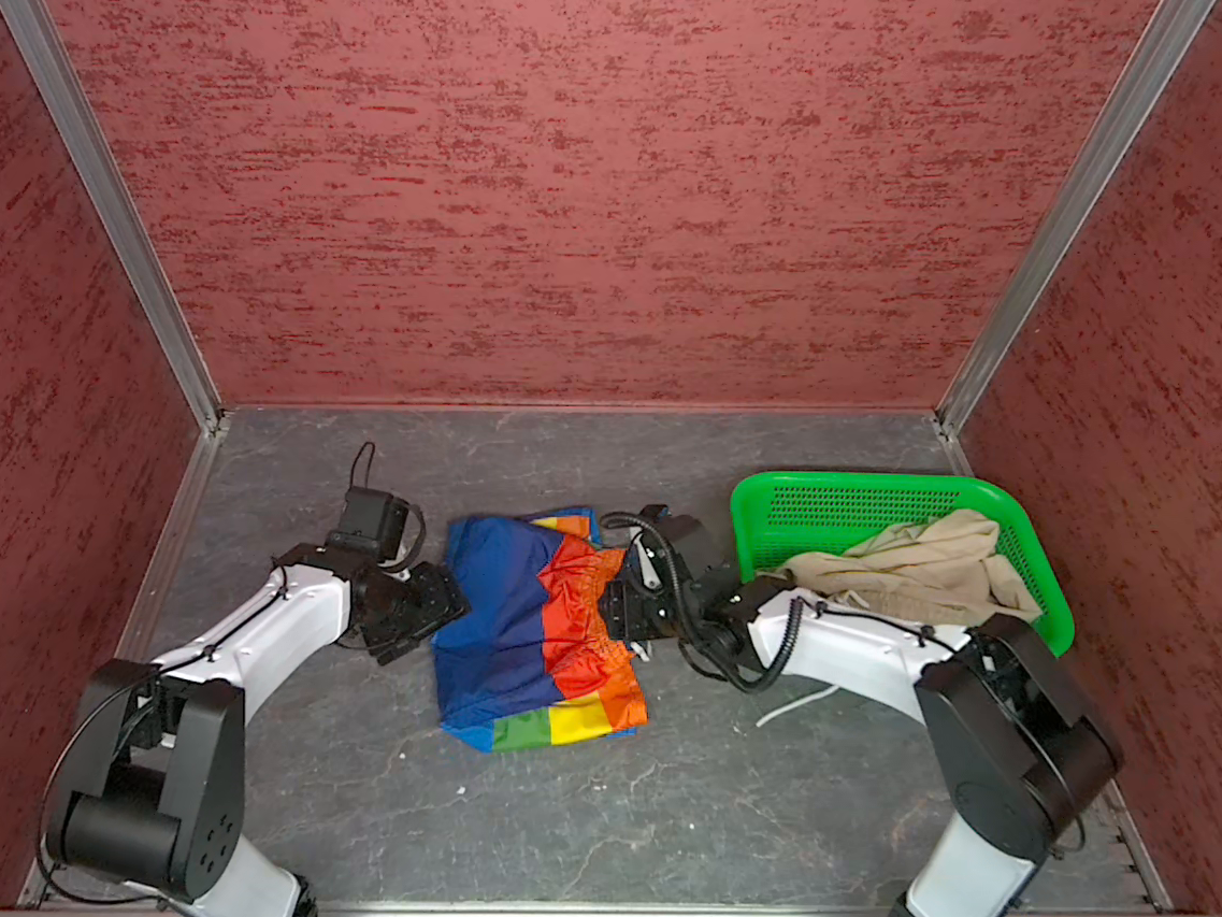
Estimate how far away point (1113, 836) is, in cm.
86.6
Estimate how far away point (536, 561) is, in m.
1.004
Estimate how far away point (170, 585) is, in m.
1.045
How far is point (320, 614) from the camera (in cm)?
61.7
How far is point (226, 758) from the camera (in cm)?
46.3
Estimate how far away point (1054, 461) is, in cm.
104.4
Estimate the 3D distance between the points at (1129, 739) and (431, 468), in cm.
94.8
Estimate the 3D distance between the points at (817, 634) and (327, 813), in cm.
56.2
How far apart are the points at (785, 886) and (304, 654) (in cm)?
55.8
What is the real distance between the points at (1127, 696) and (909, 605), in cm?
27.8
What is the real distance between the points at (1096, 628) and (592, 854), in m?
0.681
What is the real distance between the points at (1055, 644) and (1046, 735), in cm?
47.2
